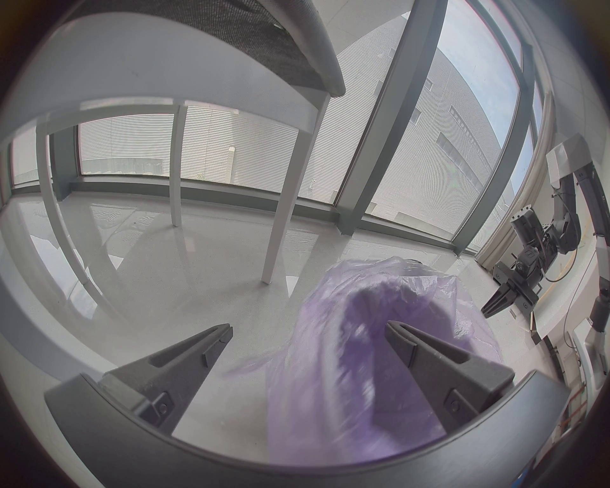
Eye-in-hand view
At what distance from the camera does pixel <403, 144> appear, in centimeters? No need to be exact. 65
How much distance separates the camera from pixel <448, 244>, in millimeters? 1166
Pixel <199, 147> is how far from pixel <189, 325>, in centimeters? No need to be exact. 64
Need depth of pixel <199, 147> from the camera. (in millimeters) 530
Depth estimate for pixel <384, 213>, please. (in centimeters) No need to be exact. 88
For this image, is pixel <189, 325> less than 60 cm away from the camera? Yes
